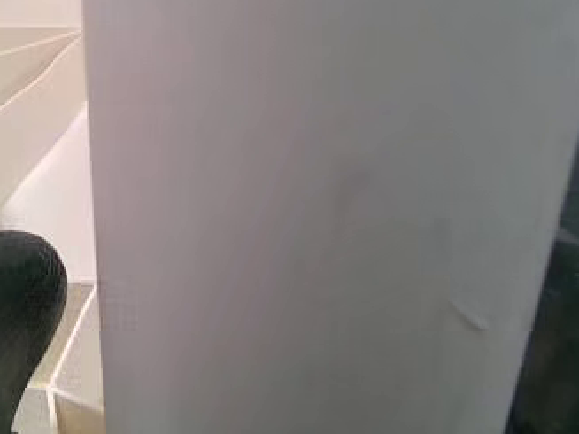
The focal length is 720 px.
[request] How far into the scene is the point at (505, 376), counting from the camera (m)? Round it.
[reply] 0.07 m
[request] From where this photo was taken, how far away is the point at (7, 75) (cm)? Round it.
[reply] 32 cm
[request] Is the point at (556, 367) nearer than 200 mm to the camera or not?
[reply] yes
